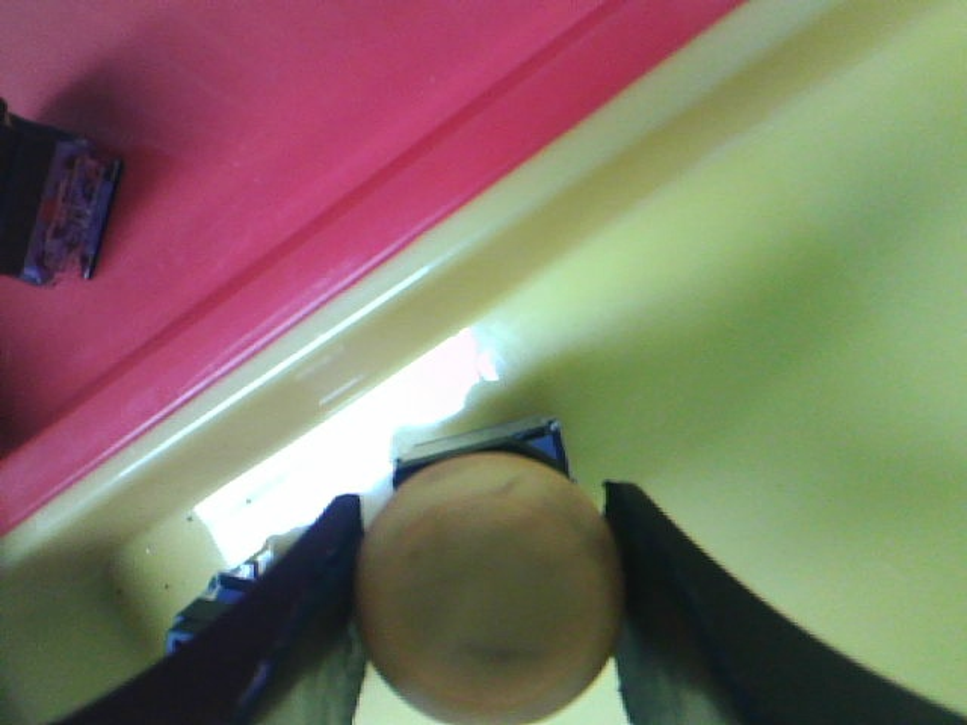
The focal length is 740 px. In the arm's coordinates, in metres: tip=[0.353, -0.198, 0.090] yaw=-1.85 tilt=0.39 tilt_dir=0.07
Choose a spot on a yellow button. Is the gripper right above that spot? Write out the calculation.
Yellow button: at (493, 598)
Spot straight below the gripper: (497, 549)
Error right in the picture ~ 0.002 m
Error up in the picture ~ 0.000 m
Picture right, in the arm's axes = (cos(yaw), sin(yaw)) = (cos(-1.85), sin(-1.85)) = (-0.276, -0.961)
Picture up, in the arm's axes = (-sin(yaw), cos(yaw)) = (0.961, -0.276)
Move = error right * picture right + error up * picture up = 0.002 * (-0.276, -0.961) + 0.000 * (0.961, -0.276) = (-0.001, -0.002) m
Goal = tip + move = (0.353, -0.198) + (-0.001, -0.002) = (0.352, -0.200) m
Length of the move = sqrt((-0.001)**2 + (-0.002)**2) = 0.002 m
Lined up (within 0.02 m)? 0.002 < 0.02, so yes
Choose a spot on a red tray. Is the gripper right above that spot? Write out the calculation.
Red tray: at (301, 151)
Spot straight below the gripper: (497, 549)
Error right in the picture ~ -0.057 m
Error up in the picture ~ 0.083 m
Picture right, in the arm's axes = (cos(yaw), sin(yaw)) = (cos(-1.85), sin(-1.85)) = (-0.276, -0.961)
Picture up, in the arm's axes = (-sin(yaw), cos(yaw)) = (0.961, -0.276)
Move = error right * picture right + error up * picture up = -0.057 * (-0.276, -0.961) + 0.083 * (0.961, -0.276) = (0.095, 0.032) m
Goal = tip + move = (0.353, -0.198) + (0.095, 0.032) = (0.448, -0.166) m
Length of the move = sqrt(0.095**2 + 0.032**2) = 0.100 m
Lined up (within 0.02 m)? 0.100 >= 0.02, so no
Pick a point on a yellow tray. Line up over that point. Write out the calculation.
Yellow tray: at (786, 301)
Spot straight below the gripper: (497, 549)
Error right in the picture ~ 0.061 m
Error up in the picture ~ 0.041 m
Picture right, in the arm's axes = (cos(yaw), sin(yaw)) = (cos(-1.85), sin(-1.85)) = (-0.276, -0.961)
Picture up, in the arm's axes = (-sin(yaw), cos(yaw)) = (0.961, -0.276)
Move = error right * picture right + error up * picture up = 0.061 * (-0.276, -0.961) + 0.041 * (0.961, -0.276) = (0.023, -0.070) m
Goal = tip + move = (0.353, -0.198) + (0.023, -0.070) = (0.376, -0.268) m
Length of the move = sqrt(0.023**2 + (-0.070)**2) = 0.074 m
Lined up already (within 0.02 m)? 0.074 >= 0.02, so no
